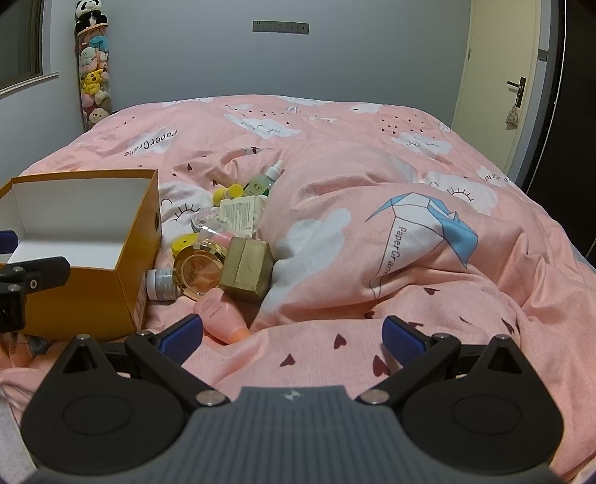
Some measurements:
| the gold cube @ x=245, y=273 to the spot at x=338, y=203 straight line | 4.8 inches |
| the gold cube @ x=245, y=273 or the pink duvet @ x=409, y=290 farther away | The gold cube |
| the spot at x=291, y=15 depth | 59.8 inches |
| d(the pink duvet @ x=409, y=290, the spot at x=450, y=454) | 7.5 inches |
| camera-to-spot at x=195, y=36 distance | 60.4 inches |
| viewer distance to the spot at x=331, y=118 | 38.8 inches |
